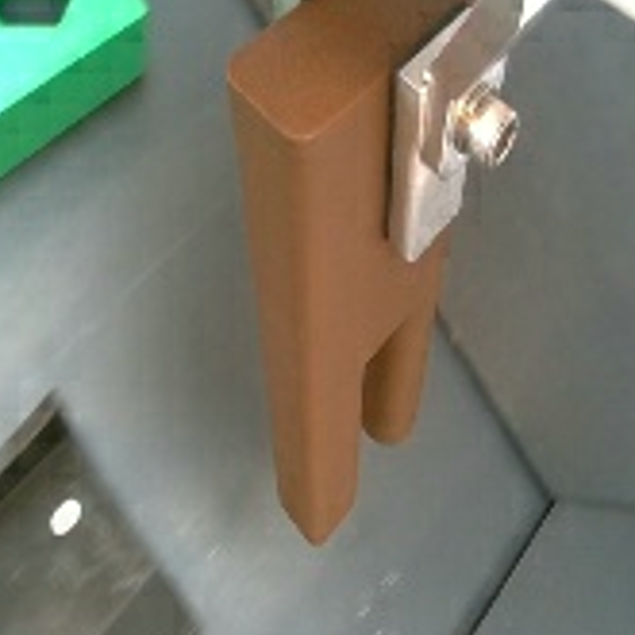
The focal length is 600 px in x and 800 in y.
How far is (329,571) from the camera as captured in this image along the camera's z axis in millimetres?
353

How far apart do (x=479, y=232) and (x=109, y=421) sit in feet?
0.769

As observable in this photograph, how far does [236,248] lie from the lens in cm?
37.2

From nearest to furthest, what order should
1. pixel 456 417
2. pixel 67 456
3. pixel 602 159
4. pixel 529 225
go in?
1. pixel 67 456
2. pixel 602 159
3. pixel 529 225
4. pixel 456 417

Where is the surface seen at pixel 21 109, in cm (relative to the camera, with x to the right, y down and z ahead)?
(-15.0, -7.9, 30.7)

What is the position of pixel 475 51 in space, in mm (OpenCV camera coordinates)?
(29, -36, 106)

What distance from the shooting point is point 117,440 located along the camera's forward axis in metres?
0.331

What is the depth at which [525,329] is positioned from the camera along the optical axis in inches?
14.89

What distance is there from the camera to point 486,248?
0.376 m

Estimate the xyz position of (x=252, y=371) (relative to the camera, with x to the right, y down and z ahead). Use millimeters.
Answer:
(-38, 24, 360)

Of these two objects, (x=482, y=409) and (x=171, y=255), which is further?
(x=482, y=409)

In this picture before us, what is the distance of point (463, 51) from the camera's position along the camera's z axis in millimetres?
107

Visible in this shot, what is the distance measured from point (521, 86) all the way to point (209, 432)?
23.8 centimetres

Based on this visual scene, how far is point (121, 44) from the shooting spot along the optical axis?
13.08 inches

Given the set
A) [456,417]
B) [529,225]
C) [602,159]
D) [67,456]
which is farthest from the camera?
[456,417]

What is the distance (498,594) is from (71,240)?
0.305 m

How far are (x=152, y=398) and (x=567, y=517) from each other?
0.881ft

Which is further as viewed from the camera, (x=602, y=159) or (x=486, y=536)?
(x=486, y=536)

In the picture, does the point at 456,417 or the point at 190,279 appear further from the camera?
the point at 456,417

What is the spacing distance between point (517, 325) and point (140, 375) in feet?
0.758

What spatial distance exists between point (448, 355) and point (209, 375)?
0.158 m

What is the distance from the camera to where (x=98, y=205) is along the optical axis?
0.351 m

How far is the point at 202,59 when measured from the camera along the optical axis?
388 mm
